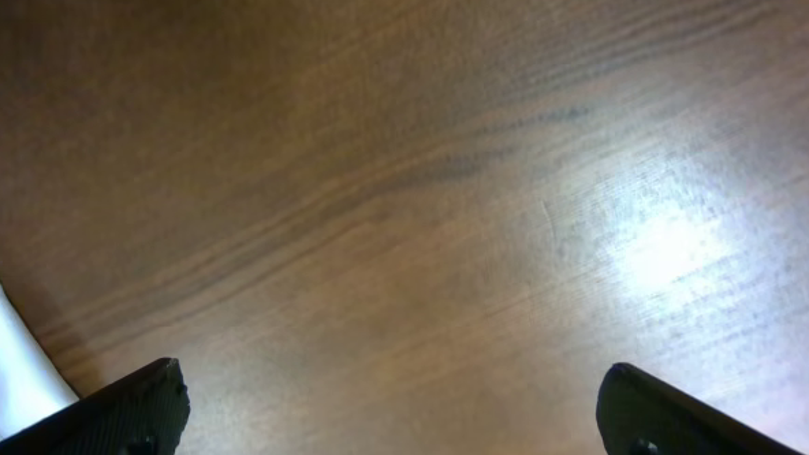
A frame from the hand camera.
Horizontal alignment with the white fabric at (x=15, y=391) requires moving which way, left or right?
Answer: Left.
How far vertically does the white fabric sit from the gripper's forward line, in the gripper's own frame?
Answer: 11.4 cm down.
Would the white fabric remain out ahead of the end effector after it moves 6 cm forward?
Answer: Yes.
